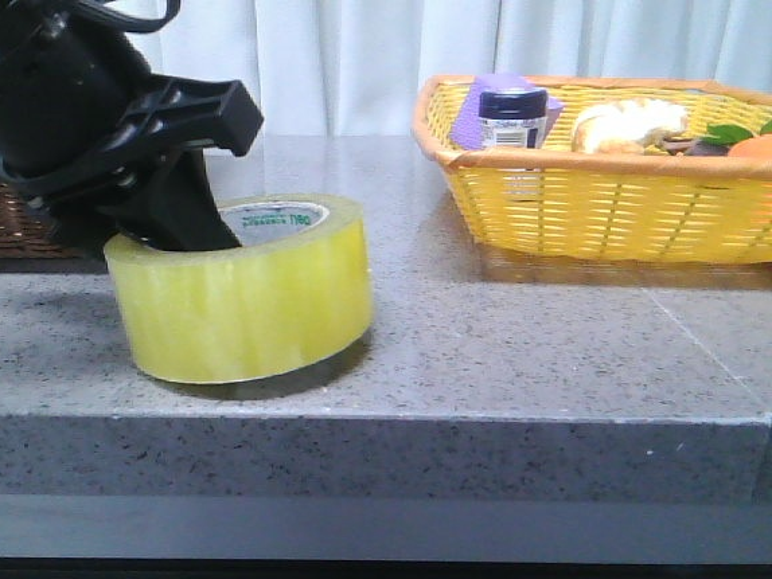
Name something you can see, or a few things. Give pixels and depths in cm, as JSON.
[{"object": "yellow plastic woven basket", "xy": [562, 202], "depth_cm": 34.7}, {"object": "white bread roll", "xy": [619, 126], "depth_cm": 58.1}]
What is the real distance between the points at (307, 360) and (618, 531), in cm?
16.1
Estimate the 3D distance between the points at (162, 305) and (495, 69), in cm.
68.1
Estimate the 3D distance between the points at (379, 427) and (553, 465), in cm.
7.0
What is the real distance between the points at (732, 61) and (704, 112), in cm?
21.8
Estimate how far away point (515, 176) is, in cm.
33.7
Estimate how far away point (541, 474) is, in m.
0.26
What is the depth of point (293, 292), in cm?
25.0
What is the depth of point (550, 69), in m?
0.82
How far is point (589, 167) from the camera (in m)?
0.33
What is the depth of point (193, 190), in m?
0.30
